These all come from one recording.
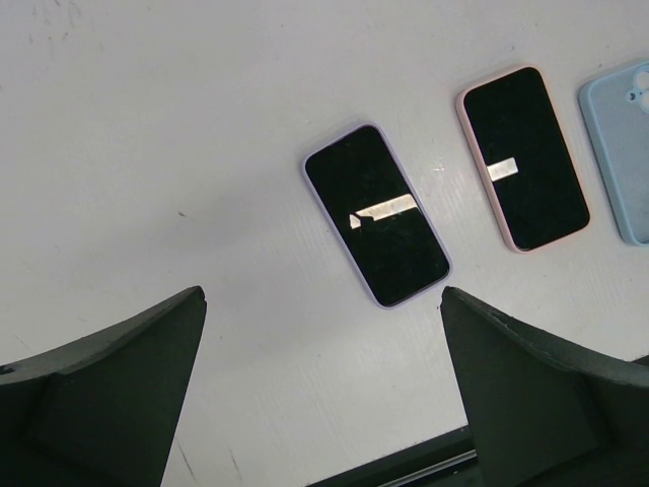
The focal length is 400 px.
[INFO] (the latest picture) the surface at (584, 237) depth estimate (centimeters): 35
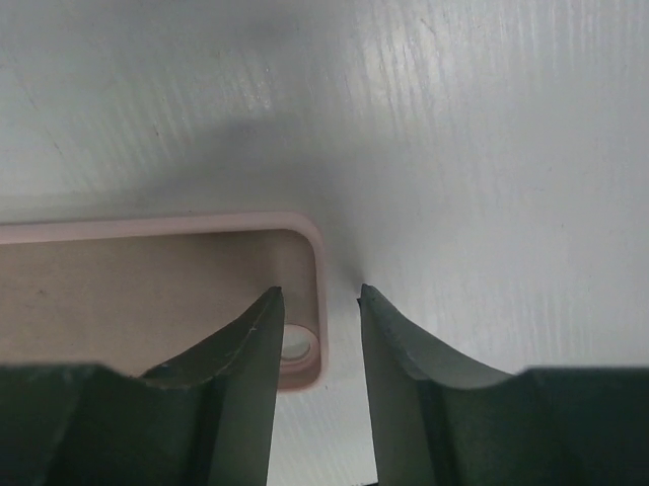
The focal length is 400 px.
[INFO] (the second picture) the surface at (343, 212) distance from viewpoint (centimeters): 14
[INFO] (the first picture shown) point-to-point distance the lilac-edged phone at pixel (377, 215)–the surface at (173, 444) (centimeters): 28
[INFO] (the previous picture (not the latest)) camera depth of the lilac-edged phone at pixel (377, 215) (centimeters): 33
